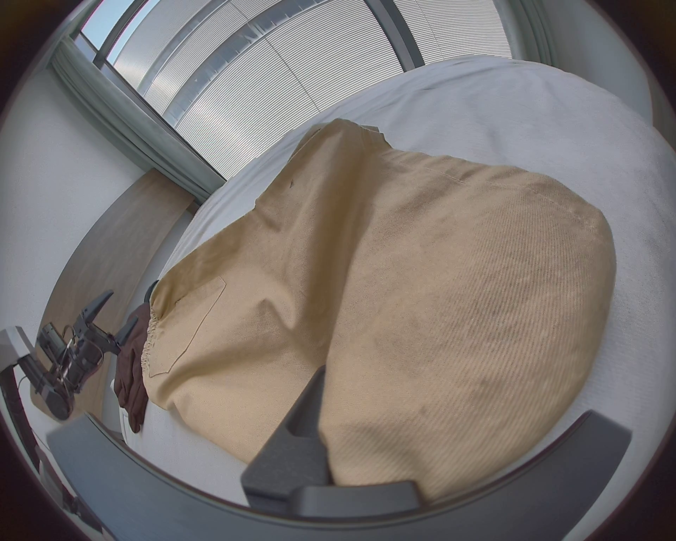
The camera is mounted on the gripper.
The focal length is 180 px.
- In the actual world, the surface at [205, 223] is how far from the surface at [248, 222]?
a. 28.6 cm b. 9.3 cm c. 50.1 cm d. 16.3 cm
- c.
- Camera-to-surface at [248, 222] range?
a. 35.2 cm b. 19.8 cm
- b.
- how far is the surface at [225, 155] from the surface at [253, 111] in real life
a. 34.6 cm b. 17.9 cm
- a.
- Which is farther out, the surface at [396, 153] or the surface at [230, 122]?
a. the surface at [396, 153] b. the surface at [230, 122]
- b.
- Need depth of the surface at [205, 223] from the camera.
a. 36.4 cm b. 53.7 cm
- b.
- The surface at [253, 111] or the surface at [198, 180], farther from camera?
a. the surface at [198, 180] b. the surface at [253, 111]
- a.
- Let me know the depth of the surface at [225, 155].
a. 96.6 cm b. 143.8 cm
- a.
